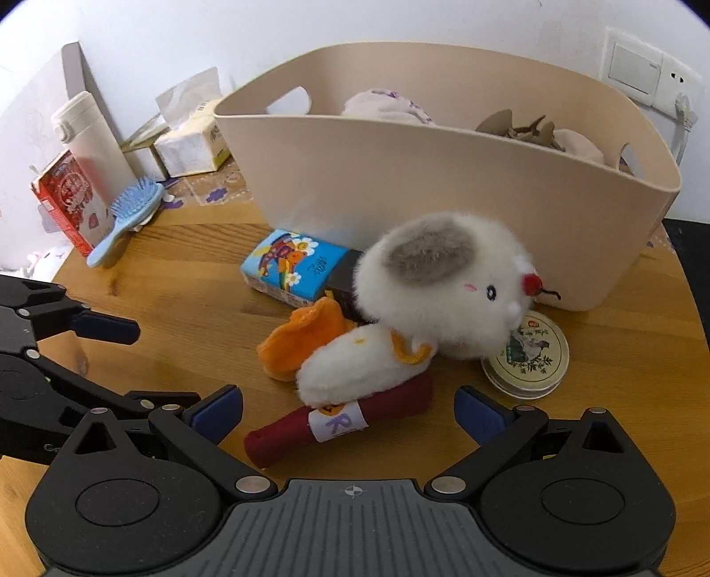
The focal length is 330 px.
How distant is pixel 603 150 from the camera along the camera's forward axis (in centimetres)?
19.7

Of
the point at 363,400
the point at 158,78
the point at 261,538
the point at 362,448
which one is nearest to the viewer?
the point at 261,538

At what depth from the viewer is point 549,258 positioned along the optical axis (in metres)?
0.152

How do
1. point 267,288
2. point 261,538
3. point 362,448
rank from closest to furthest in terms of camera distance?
point 261,538 → point 362,448 → point 267,288

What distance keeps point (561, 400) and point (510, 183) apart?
128 millimetres

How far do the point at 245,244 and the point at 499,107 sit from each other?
27.0 centimetres

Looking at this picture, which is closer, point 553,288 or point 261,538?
point 261,538

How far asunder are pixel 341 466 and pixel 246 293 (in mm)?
144

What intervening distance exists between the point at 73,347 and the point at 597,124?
532 millimetres

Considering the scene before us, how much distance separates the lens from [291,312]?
22.7 cm

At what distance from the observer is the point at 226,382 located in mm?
203

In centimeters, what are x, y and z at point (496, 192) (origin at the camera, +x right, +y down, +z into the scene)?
(6.5, -5.4, 13.3)

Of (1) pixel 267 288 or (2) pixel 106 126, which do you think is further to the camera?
(2) pixel 106 126

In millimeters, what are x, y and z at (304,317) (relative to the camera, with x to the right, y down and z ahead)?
(-25, 3, 178)

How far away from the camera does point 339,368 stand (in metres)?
0.146

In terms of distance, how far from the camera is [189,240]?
292mm

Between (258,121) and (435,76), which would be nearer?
(258,121)

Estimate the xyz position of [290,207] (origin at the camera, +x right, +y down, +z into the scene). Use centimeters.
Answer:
(-4.1, -7.1, 21.5)

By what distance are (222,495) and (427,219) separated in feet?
0.398

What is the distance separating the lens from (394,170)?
14.7cm

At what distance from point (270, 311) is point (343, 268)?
6.3 cm

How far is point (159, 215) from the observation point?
0.331m

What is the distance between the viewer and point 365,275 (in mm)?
138
